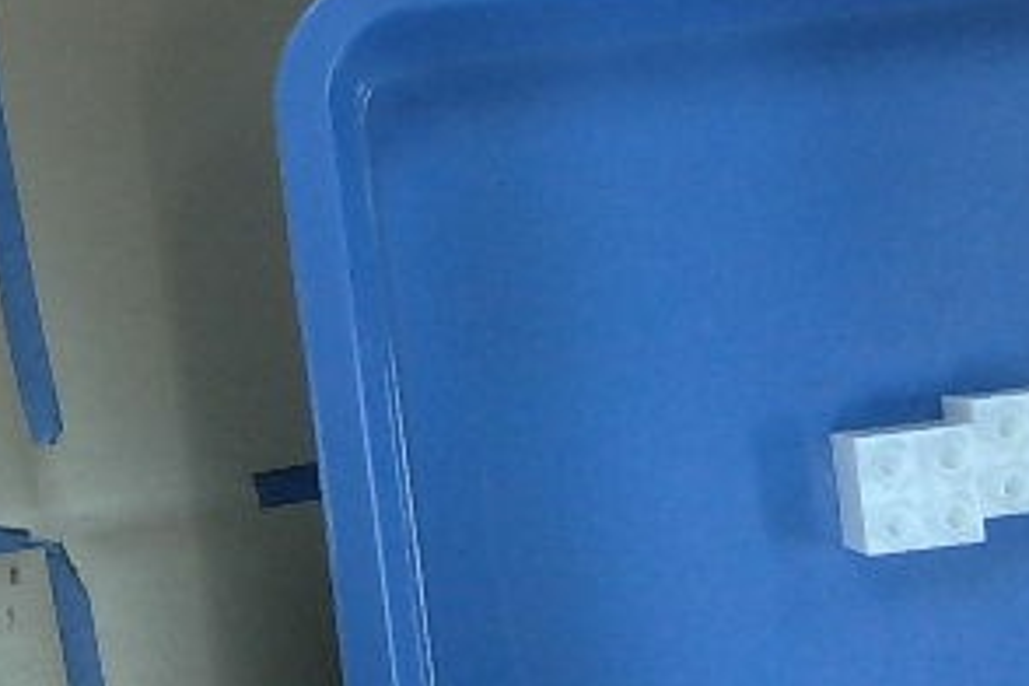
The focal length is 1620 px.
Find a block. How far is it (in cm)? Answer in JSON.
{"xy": [904, 477], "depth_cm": 43.2}
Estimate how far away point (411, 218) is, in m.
0.45
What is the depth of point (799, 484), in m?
0.45
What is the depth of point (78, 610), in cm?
45.5
